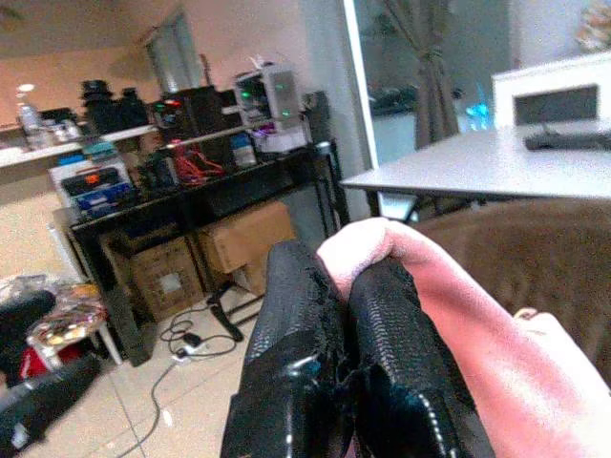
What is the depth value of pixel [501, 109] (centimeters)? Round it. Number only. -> 127
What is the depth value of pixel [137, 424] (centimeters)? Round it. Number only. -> 137
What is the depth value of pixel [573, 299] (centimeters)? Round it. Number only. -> 51
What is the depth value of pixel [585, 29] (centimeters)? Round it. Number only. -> 130
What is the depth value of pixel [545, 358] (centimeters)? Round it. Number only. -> 10
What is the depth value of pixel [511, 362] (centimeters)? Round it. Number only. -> 10
